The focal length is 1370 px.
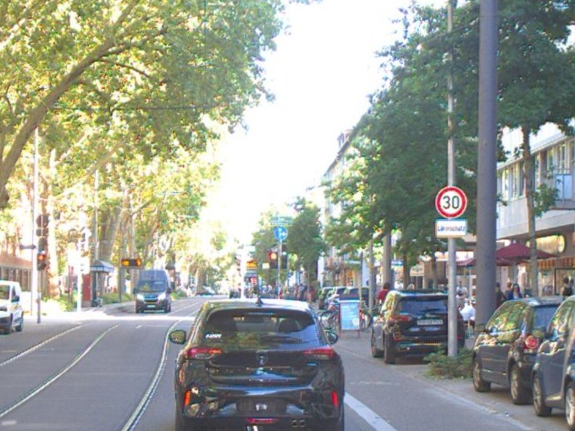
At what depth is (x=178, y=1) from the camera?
43477 millimetres

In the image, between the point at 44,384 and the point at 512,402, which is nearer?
the point at 512,402

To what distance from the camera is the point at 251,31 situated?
49.3 m

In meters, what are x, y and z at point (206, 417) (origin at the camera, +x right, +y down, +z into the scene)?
(-0.77, 1.81, 12.84)

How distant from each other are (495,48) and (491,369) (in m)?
6.01

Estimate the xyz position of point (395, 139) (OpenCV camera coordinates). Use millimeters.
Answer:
(3548, -2389, 45334)

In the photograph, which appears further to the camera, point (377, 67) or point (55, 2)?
point (377, 67)

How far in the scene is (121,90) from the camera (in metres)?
58.1

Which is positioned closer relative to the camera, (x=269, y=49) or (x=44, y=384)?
(x=44, y=384)

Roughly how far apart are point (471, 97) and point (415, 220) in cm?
2060

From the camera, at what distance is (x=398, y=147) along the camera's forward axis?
46.2 m

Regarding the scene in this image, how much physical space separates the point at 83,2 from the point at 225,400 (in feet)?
95.9

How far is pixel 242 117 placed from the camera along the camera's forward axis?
2176 inches

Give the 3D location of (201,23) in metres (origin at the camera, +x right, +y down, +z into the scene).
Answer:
(-3.20, -6.83, 51.45)

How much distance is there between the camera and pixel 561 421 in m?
16.8

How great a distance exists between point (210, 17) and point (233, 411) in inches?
1529

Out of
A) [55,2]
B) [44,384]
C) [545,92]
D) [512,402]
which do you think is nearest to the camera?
[512,402]

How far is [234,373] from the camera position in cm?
1294

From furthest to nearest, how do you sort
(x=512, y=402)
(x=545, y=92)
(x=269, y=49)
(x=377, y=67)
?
(x=269, y=49) > (x=377, y=67) > (x=545, y=92) > (x=512, y=402)

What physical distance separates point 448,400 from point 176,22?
31476mm

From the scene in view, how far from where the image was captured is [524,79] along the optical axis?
89.6 feet

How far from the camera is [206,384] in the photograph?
12.8 meters

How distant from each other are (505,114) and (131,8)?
31.1 meters
